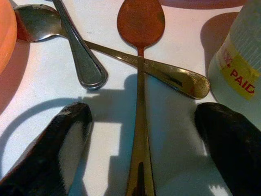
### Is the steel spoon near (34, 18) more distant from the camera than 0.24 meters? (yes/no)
no

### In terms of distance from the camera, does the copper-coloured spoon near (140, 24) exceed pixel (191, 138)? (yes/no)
yes

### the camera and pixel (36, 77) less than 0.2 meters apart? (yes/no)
yes

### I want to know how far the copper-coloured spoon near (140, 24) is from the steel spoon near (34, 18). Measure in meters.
0.087

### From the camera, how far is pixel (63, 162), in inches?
2.6

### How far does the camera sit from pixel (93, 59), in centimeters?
12.0

